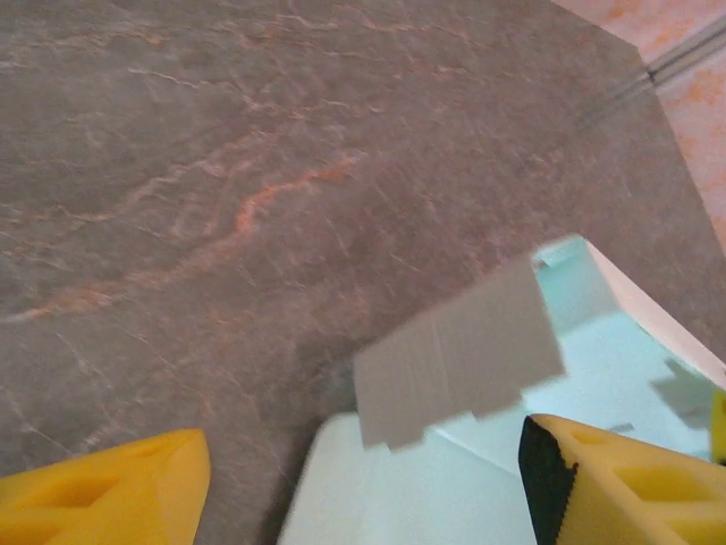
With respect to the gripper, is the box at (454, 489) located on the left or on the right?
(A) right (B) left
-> A
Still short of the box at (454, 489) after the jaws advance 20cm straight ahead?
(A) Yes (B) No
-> B
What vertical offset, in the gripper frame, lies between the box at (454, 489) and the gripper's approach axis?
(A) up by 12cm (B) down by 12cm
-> B
